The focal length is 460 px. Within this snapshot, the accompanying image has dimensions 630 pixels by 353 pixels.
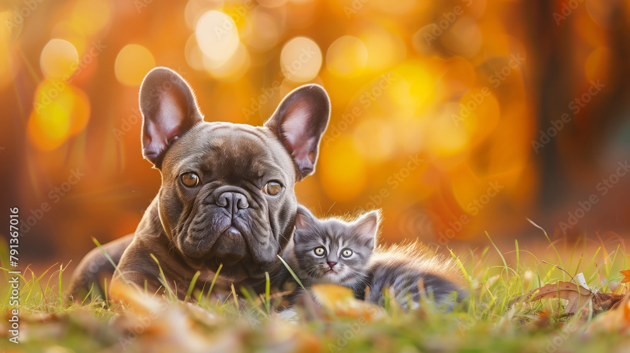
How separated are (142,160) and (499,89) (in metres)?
5.41

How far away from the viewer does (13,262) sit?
2805 millimetres

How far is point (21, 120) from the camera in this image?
5102 mm

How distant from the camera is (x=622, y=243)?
3371 millimetres

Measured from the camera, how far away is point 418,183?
7.39 m

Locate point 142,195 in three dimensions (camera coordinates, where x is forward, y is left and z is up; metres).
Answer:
(5.79, 2.19, -0.24)

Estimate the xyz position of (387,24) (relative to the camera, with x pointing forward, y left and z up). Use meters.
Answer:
(7.39, -1.17, 2.46)

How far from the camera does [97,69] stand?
6.43m

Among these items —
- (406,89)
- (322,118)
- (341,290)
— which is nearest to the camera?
(341,290)

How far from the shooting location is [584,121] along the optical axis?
6.86 m

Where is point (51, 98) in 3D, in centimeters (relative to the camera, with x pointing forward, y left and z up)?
(473, 272, 81)

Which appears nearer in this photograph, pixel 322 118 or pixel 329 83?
pixel 322 118

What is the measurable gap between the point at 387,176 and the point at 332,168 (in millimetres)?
909

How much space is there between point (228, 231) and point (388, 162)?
4887 mm

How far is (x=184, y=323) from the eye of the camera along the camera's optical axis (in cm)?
144

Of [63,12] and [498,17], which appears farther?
[498,17]

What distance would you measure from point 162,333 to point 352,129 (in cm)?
577

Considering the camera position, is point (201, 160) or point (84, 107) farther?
point (84, 107)

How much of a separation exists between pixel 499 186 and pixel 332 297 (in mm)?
6117

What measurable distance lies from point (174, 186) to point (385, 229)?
403 centimetres

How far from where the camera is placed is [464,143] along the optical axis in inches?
277

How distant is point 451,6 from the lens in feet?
24.3

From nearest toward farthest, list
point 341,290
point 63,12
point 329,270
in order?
point 341,290, point 329,270, point 63,12
